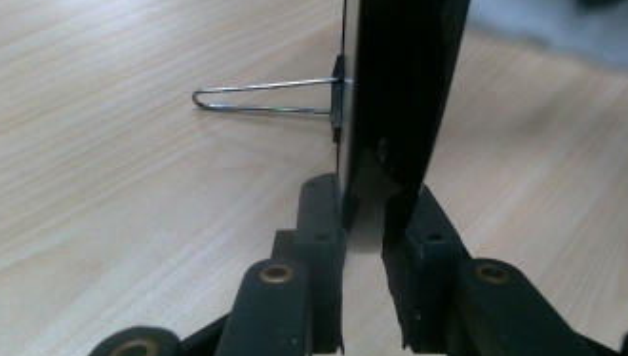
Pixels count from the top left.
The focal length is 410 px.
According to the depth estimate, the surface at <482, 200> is 21.6 centimeters from the camera.
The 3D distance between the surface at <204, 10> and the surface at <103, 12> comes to 5.4 centimeters.
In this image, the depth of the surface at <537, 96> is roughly 26.3 centimeters.
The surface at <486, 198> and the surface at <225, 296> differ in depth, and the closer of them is the surface at <225, 296>.
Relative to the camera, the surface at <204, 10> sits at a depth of 24.5 centimeters.
